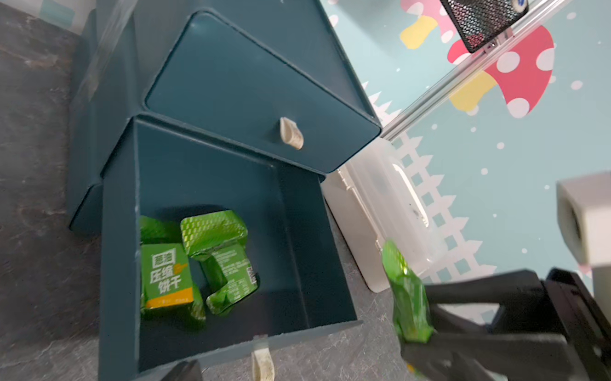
Say which is nearer to the lens: pixel (322, 261) or pixel (205, 286). Return JSON.
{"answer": "pixel (205, 286)"}
Work out which of pixel (555, 345) and pixel (286, 105) is closer to the camera. Return JSON.
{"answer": "pixel (555, 345)"}
Depth reading at pixel (348, 195) (cm)? Return JSON.
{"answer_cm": 56.7}
What depth does the camera see pixel (155, 30) at (cm)? Return JSON.
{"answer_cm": 18.8}
the depth at pixel (322, 226) (cm)? Return JSON.
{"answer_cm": 31.5}
